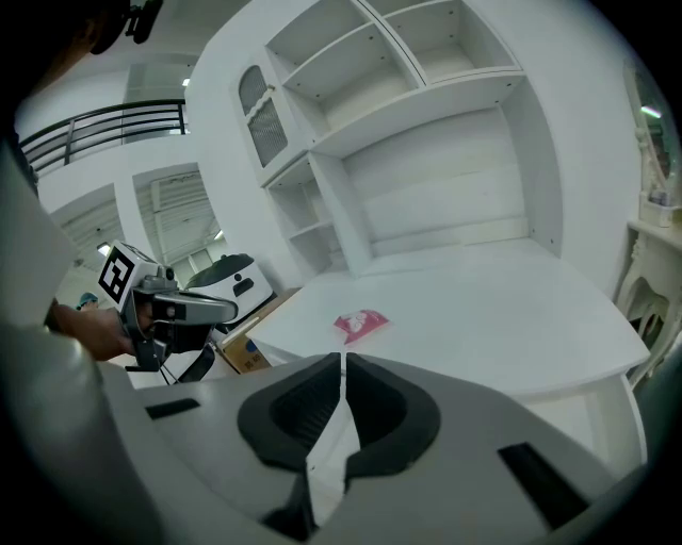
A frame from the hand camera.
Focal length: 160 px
The spot at pixel (246, 280) appears at a camera distance of 106.2 cm.
The range from the camera to the spot at pixel (441, 235) is 60.0 cm.
The spot at pixel (457, 241) has a depth from the camera of 57.3 cm.
The z-distance from the camera to the spot at pixel (286, 330) is 46.4 cm.
Between the spot at pixel (200, 220) and the spot at pixel (246, 280), the distance is 434.5 cm.
The spot at pixel (364, 132) appears at a camera distance of 44.6 cm.
Looking at the spot at pixel (200, 220) and the spot at pixel (246, 284), the camera sits closer to the spot at pixel (246, 284).
